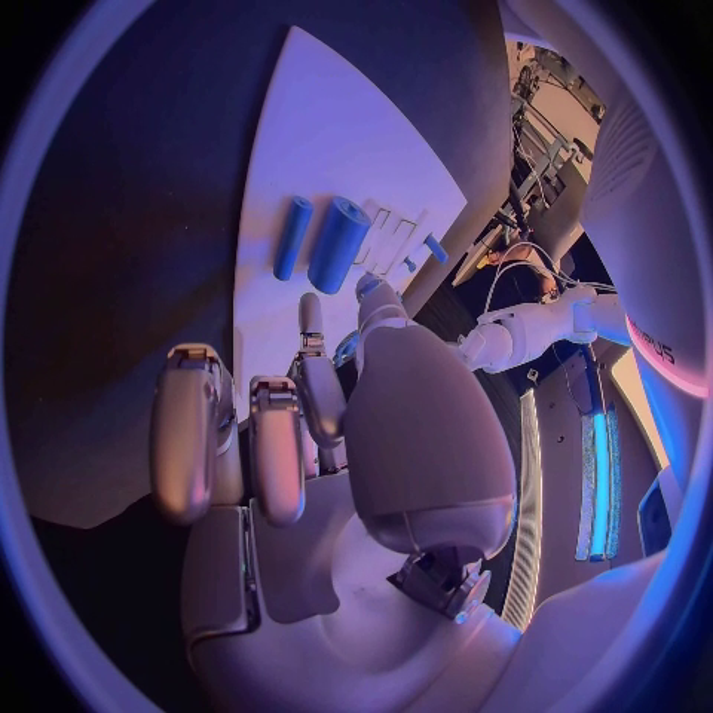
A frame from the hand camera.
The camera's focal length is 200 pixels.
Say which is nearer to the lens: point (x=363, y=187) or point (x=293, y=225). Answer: point (x=293, y=225)
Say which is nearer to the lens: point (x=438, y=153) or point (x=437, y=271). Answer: point (x=438, y=153)
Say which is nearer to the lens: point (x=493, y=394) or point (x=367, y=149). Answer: point (x=367, y=149)
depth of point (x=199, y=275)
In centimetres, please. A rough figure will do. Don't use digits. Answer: ten centimetres
